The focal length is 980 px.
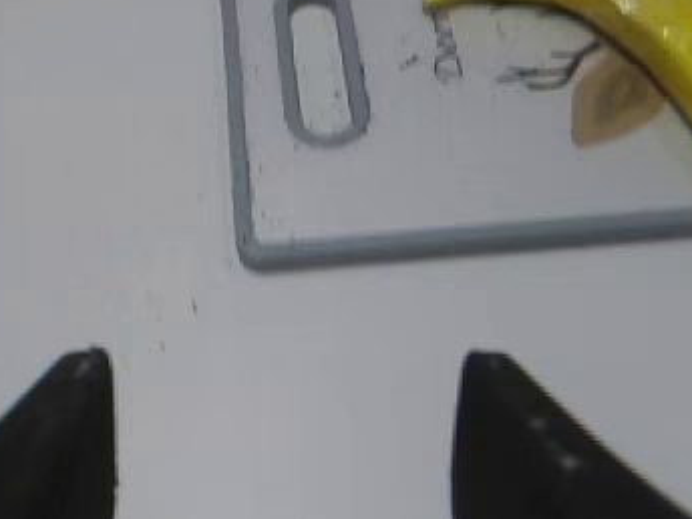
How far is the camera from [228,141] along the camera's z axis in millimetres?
470

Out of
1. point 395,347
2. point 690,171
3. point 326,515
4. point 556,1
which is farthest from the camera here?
point 556,1

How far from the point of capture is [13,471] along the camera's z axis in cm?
8.8

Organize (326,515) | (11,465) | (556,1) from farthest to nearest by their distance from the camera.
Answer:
(556,1) > (326,515) > (11,465)

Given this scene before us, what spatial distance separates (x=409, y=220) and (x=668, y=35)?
14.6cm

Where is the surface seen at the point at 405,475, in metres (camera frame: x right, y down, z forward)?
(0.022, 0.081, 0.386)

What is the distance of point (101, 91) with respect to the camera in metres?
0.491

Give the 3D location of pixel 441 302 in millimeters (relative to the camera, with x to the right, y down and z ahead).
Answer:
(40, 18, 425)

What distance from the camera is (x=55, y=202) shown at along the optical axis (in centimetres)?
45.6

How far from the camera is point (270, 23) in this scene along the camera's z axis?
1.673 feet

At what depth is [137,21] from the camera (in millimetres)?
517

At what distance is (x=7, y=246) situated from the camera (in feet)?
1.457

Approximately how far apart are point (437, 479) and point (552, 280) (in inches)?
3.97

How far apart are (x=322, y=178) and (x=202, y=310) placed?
3.33 inches

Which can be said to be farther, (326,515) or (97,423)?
(326,515)

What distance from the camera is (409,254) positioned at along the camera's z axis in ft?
1.426

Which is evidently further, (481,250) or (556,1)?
(556,1)

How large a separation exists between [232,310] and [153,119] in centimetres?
11.6

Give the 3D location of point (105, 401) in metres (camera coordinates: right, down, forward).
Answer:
(-0.027, 0.016, 0.111)

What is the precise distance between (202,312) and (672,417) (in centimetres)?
19.1

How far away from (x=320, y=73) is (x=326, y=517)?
0.221m

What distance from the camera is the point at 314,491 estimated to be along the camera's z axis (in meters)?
0.384

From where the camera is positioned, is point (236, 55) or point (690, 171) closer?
point (690, 171)
